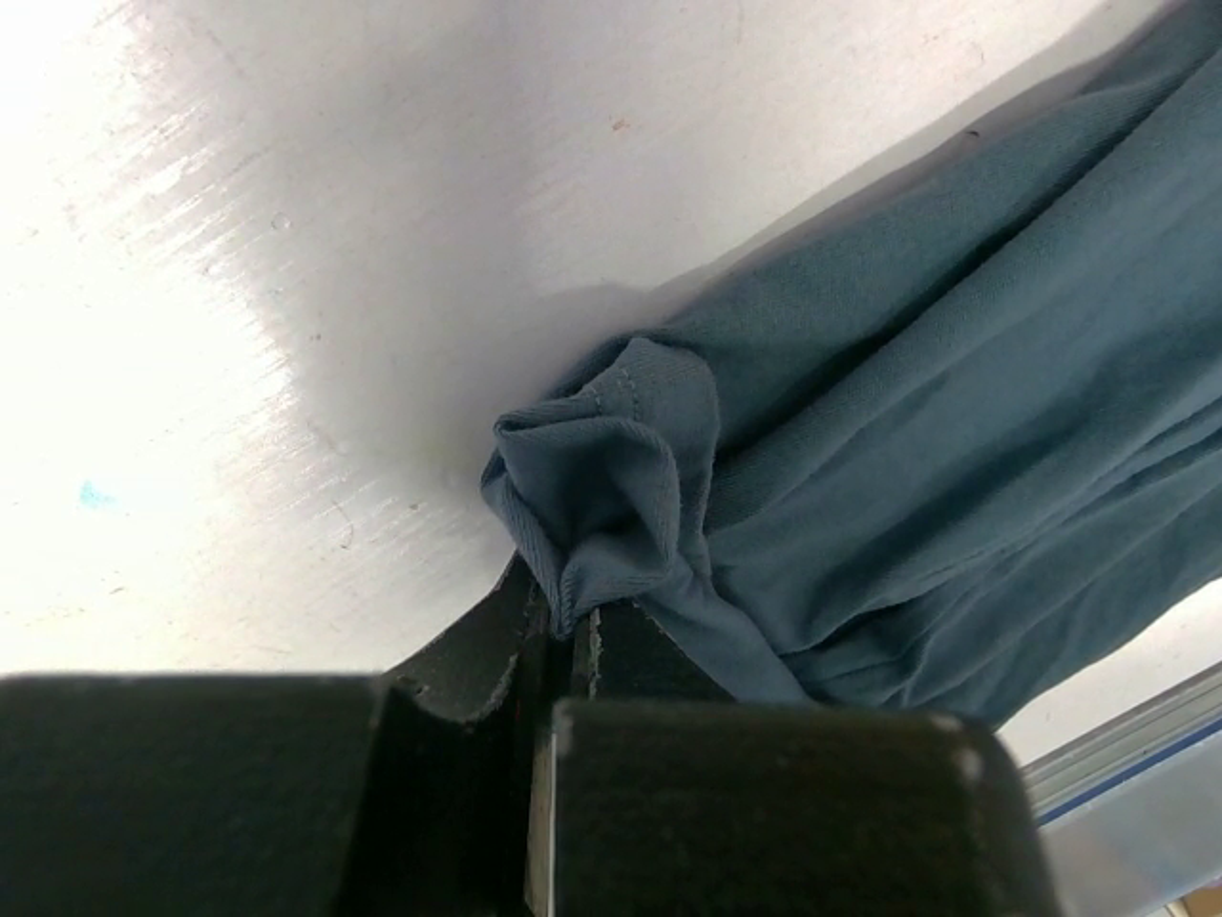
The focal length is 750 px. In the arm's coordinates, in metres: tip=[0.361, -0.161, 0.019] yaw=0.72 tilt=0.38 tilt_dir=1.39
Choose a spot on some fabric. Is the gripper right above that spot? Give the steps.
Fabric: at (909, 469)
Going straight down, the gripper lands at: (565, 517)
Offset right in the picture ≈ 0.082 m
Offset up in the picture ≈ -0.001 m
Picture right, in the arm's axes = (cos(yaw), sin(yaw)) = (cos(0.72), sin(0.72)) = (0.752, 0.659)
Picture up, in the arm's axes = (-sin(yaw), cos(yaw)) = (-0.659, 0.752)
Move = offset right * picture right + offset up * picture up = 0.082 * (0.752, 0.659) + (-0.001) * (-0.659, 0.752) = (0.062, 0.053) m
Goal = tip + move = (0.361, -0.161) + (0.062, 0.053) = (0.423, -0.108) m
Distance to move = sqrt(0.062^2 + 0.053^2) = 0.082 m
Lined up (within 0.02 m)? 0.082 >= 0.02, so no
